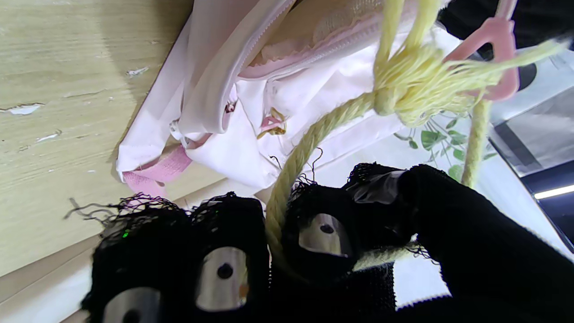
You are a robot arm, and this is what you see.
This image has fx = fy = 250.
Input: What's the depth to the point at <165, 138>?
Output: 27.0 cm
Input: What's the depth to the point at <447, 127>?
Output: 97.1 cm
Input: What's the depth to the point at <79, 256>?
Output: 40.4 cm
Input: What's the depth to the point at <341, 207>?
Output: 9.5 cm
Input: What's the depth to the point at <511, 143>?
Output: 254.9 cm
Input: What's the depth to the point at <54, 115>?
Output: 16.8 cm
